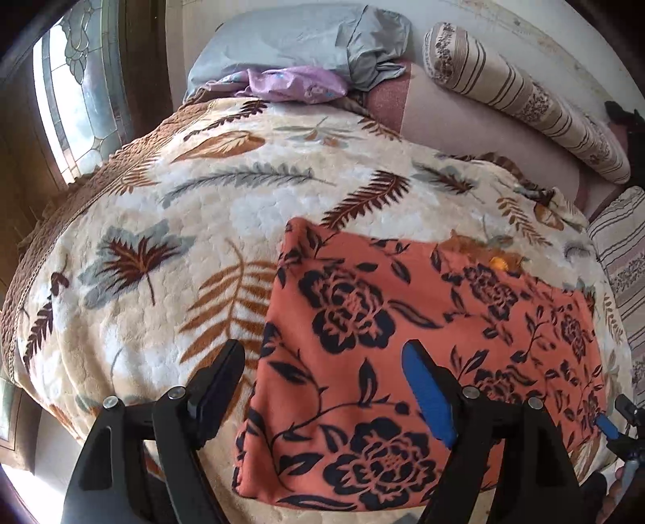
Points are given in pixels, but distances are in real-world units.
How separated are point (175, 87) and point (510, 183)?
1.26 metres

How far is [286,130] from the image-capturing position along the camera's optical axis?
1.395 feet

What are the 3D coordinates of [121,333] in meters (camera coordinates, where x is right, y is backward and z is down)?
(-0.180, -0.163, 0.050)

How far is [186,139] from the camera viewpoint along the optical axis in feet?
1.27

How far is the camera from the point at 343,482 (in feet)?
0.38

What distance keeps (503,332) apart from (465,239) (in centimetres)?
13.0

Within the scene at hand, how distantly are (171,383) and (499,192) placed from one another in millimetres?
624

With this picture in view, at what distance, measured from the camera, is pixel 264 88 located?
1.373 feet

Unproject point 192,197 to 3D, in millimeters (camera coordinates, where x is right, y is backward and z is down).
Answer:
(-172, -285, -106)

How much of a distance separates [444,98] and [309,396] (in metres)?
0.66

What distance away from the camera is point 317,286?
0.19 m

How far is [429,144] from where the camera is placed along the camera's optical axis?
50.7 cm

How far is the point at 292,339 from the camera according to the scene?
0.548 feet

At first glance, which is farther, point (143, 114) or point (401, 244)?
point (143, 114)

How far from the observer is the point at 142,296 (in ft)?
0.63

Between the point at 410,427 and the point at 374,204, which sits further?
the point at 374,204

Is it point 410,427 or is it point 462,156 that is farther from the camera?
point 462,156
